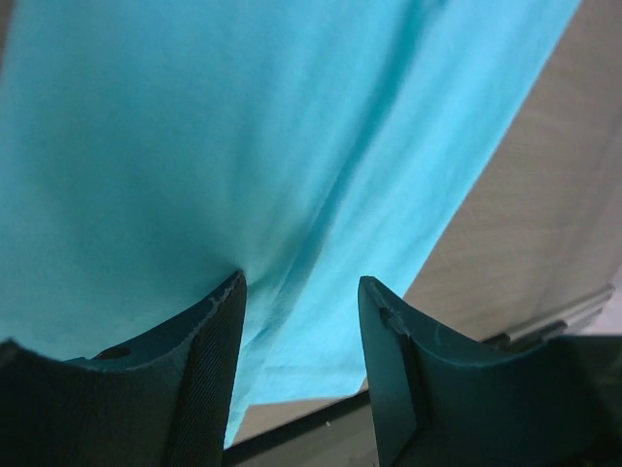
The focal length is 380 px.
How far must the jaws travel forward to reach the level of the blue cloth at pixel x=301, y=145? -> Looks like 0.030 m.
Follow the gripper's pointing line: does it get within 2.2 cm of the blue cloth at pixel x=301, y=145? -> no
